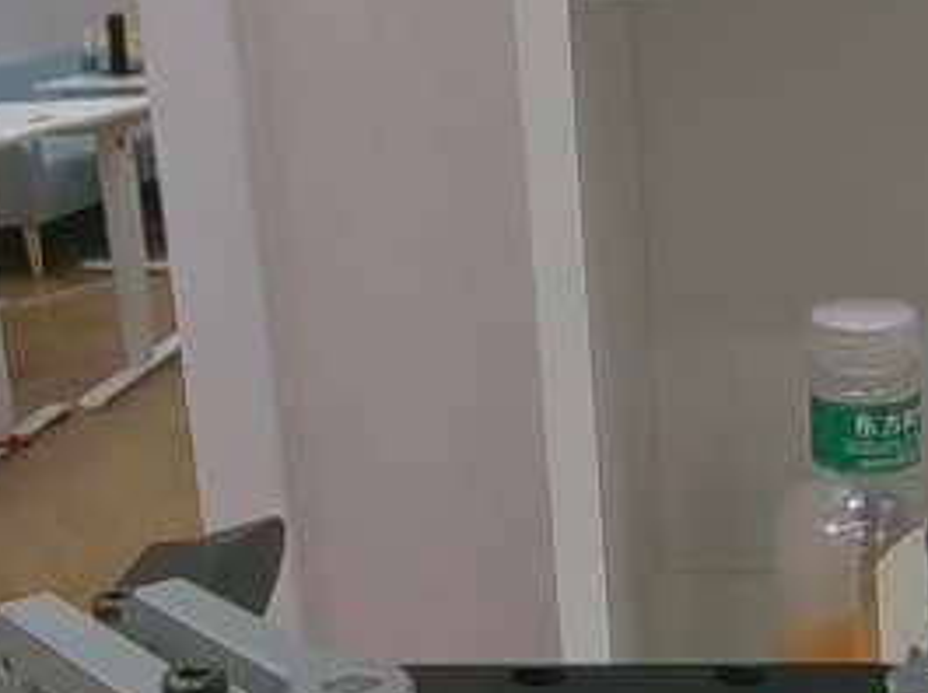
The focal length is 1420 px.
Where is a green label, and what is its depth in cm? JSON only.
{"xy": [863, 439], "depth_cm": 50.5}
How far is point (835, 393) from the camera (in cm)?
50.3
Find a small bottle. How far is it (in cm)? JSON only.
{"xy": [849, 516], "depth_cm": 51.0}
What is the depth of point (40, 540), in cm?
262.3
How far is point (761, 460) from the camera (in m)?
0.74
